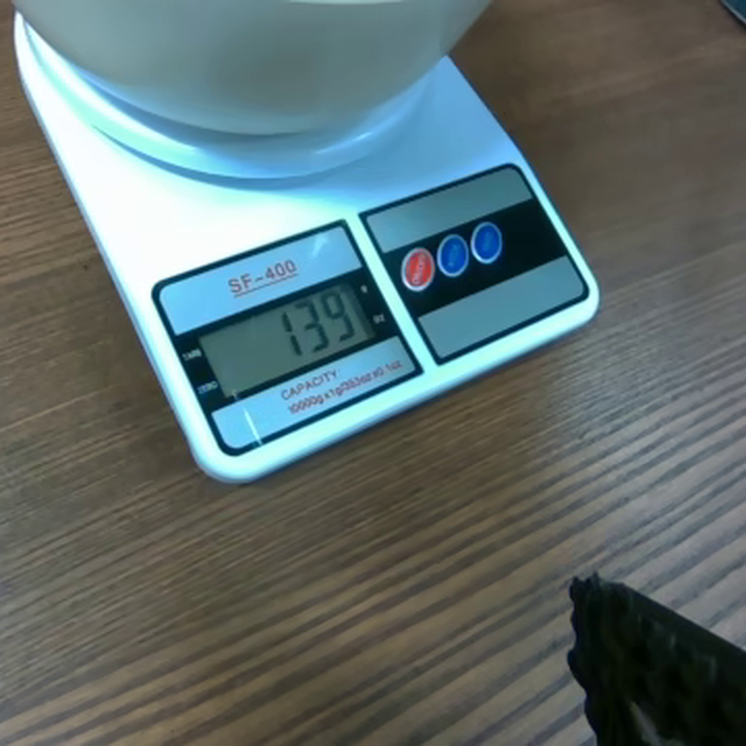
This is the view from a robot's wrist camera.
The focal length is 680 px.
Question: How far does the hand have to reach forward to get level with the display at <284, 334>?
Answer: 0.114m.

